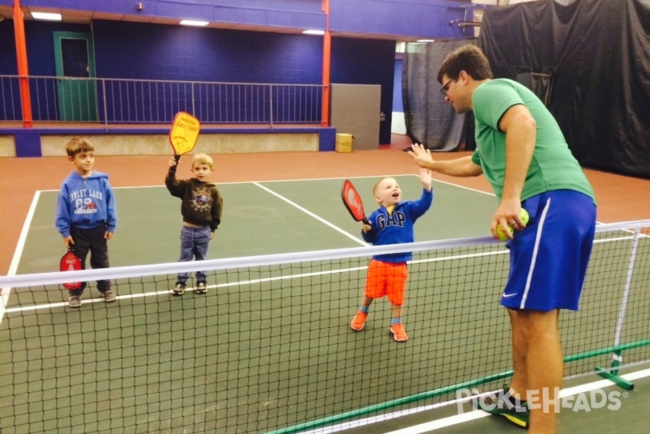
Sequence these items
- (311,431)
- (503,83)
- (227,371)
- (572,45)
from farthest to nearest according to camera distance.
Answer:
(572,45), (227,371), (311,431), (503,83)

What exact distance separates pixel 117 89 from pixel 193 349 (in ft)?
44.6

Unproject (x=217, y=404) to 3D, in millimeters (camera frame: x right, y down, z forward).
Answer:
(-661, 1151, 3426)

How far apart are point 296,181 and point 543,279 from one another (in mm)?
9123

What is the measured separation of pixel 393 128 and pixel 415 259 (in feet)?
66.0

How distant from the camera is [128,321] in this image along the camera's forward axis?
4.59m

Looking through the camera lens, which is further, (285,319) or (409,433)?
(285,319)

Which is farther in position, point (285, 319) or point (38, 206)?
point (38, 206)

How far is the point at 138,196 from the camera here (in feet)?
30.9

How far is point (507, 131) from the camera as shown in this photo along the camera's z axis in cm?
234

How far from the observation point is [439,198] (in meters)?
9.94

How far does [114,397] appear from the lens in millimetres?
3484

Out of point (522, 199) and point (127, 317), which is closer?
point (522, 199)

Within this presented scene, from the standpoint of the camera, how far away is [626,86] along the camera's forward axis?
1284 centimetres

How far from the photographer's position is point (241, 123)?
17.3 metres

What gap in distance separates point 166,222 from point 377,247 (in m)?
5.47

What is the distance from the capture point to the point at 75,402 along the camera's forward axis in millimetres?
3436

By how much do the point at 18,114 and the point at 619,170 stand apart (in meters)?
15.9

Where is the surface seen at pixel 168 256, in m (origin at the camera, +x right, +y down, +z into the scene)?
(-1.75, 0.44, 6.23)

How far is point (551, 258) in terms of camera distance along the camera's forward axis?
7.85 feet

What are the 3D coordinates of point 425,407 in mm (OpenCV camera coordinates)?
(604, 1145, 3350)

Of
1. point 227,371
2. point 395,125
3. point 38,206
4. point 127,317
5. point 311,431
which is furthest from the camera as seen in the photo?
point 395,125

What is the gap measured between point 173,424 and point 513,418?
1.99m
